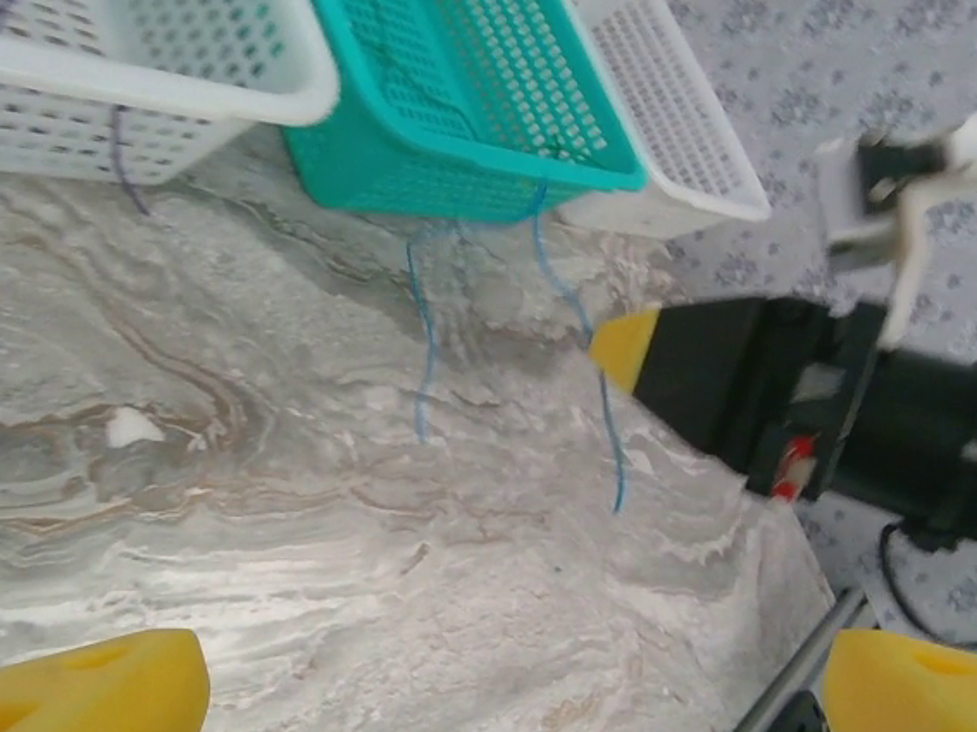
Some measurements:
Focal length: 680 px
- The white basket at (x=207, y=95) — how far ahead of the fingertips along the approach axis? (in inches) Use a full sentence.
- Projected onto the approach axis, the distance from the fingertips to the white basket at (x=207, y=95) comes to 7.8 in.
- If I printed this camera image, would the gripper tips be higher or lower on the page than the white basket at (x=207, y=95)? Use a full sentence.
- In the camera image, the gripper tips appear lower than the white basket at (x=207, y=95).
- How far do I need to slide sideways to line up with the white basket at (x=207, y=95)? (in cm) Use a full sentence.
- The lateral move that lines the hand up with the white basket at (x=207, y=95) is 11.1 cm to the left.
